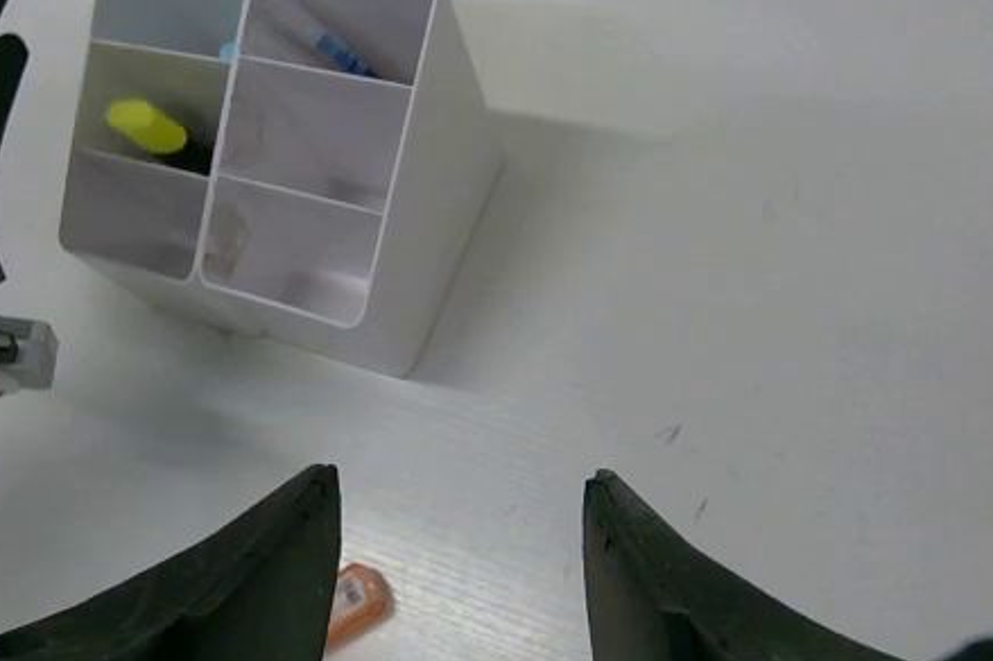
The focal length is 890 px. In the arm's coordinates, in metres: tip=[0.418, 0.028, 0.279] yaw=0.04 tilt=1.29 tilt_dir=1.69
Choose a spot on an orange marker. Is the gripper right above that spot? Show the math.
Orange marker: pixel (360, 596)
Spot straight below the gripper: (638, 655)
Gap right in the picture ≈ -0.124 m
Gap up in the picture ≈ 0.027 m
Picture right, in the arm's axes = (cos(yaw), sin(yaw)) = (cos(0.04), sin(0.04)) = (0.999, 0.040)
Picture up, in the arm's axes = (-sin(yaw), cos(yaw)) = (-0.040, 0.999)
Move = gap right * picture right + gap up * picture up = -0.124 * (0.999, 0.040) + 0.027 * (-0.040, 0.999) = (-0.125, 0.022) m
New position = tip + move = (0.418, 0.028) + (-0.125, 0.022) = (0.293, 0.050) m
Length of the move = sqrt((-0.125)^2 + 0.022^2) = 0.127 m
Lined up (within 0.02 m)? 0.127 >= 0.02, so no
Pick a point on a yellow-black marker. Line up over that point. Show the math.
Yellow-black marker: pixel (134, 118)
Spot straight below the gripper: (638, 655)
Gap right in the picture ≈ -0.238 m
Gap up in the picture ≈ 0.266 m
Picture right, in the arm's axes = (cos(yaw), sin(yaw)) = (cos(0.04), sin(0.04)) = (0.999, 0.040)
Picture up, in the arm's axes = (-sin(yaw), cos(yaw)) = (-0.040, 0.999)
Move = gap right * picture right + gap up * picture up = -0.238 * (0.999, 0.040) + 0.266 * (-0.040, 0.999) = (-0.248, 0.256) m
New position = tip + move = (0.418, 0.028) + (-0.248, 0.256) = (0.170, 0.284) m
Length of the move = sqrt((-0.248)^2 + 0.256^2) = 0.356 m
Lined up before the move (within 0.02 m)? 0.356 >= 0.02, so no
